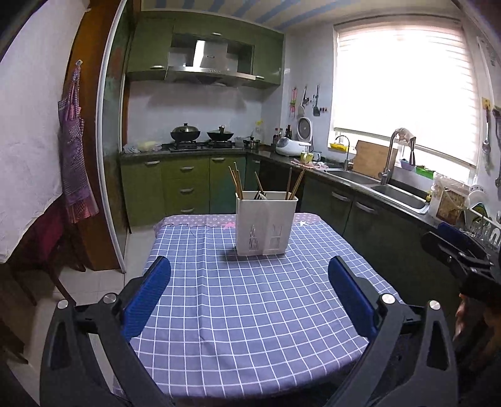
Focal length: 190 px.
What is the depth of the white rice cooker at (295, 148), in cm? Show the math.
Real size ≈ 32.1 cm
Endpoints: (275, 144), (308, 152)
Apparent size = √((308 - 275)² + (152 - 144)²) = 34 px
Depth = focal length × real size / apparent size = 190 × 32.1 / 34 = 179.4 cm
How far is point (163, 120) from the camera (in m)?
1.92
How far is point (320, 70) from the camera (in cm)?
153.2
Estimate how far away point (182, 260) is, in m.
0.45
